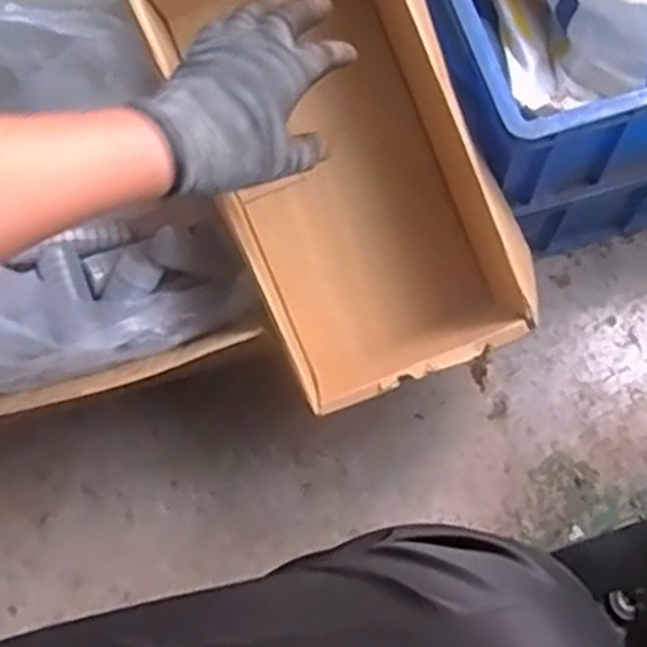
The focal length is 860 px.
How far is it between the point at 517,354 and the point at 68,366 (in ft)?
1.419

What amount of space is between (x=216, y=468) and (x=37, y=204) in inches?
16.37

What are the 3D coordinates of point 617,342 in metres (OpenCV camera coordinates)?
(0.304, 0.019, 0.866)

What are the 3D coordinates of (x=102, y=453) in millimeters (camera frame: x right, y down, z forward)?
(-213, 125, 862)

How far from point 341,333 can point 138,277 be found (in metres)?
0.178

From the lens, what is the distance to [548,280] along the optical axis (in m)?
0.891

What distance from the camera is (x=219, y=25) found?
596mm

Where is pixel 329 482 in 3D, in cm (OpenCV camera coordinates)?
(0.7, 15.1, 83.0)

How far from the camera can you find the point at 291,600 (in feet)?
1.270

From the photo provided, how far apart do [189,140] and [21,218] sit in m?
0.114

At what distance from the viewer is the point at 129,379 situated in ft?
2.231

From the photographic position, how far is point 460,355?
2.193 ft

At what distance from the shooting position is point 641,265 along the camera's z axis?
0.893m

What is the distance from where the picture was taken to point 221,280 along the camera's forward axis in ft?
2.562

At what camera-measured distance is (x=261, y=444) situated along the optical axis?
2.761 ft

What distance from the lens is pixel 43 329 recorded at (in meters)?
0.694

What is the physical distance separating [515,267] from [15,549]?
515mm

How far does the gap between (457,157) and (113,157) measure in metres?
0.307
